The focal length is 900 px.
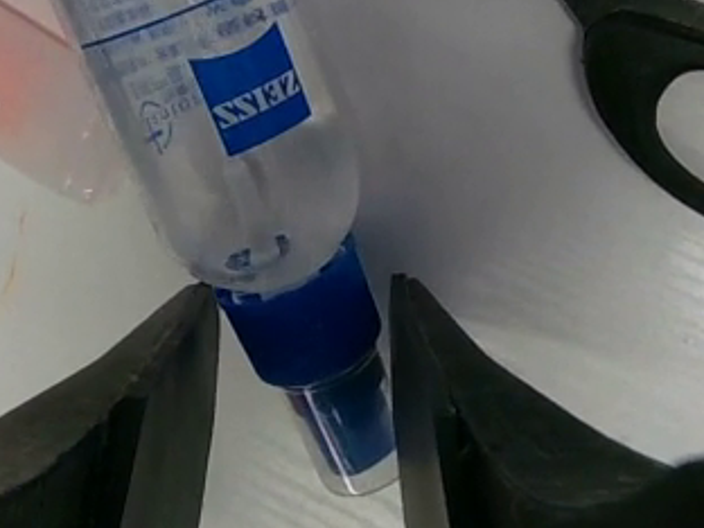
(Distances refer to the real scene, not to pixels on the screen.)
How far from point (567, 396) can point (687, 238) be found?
3.7 cm

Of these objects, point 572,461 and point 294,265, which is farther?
point 294,265

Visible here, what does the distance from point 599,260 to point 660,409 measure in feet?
0.100

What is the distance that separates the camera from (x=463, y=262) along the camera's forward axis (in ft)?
0.493

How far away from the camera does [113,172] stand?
0.518 ft

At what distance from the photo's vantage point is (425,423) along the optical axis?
0.096 metres

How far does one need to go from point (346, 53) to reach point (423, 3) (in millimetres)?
15

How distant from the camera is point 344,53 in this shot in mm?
137

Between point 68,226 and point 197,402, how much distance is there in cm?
6.0

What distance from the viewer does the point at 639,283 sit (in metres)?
0.144

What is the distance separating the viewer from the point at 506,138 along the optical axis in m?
0.137

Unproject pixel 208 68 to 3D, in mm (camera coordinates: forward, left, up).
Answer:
(111, 18, 25)

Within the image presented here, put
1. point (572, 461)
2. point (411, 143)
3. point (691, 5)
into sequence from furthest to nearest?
1. point (411, 143)
2. point (691, 5)
3. point (572, 461)

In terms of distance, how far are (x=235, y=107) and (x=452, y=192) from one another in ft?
0.146

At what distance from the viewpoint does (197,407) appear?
126mm

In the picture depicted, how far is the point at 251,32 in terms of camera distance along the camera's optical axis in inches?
4.40

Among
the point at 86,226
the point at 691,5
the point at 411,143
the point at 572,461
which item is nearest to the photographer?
the point at 572,461

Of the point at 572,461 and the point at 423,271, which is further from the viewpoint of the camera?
the point at 423,271

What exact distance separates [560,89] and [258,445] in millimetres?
96

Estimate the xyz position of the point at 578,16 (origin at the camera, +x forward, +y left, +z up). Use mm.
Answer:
(123, -32, 35)

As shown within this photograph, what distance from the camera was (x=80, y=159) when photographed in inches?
6.05

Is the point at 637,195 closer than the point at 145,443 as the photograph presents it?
No

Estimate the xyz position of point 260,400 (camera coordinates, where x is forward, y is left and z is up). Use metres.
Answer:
(0.178, 0.018, -0.027)
